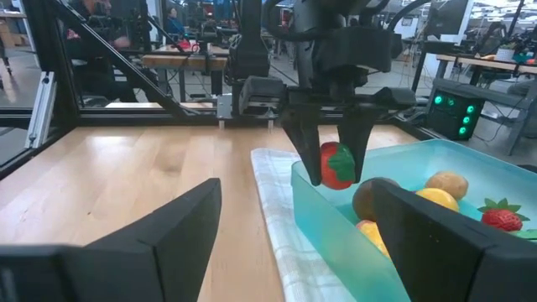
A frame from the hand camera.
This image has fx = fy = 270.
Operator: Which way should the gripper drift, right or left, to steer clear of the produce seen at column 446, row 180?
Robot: left
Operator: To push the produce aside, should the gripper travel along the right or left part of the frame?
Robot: right
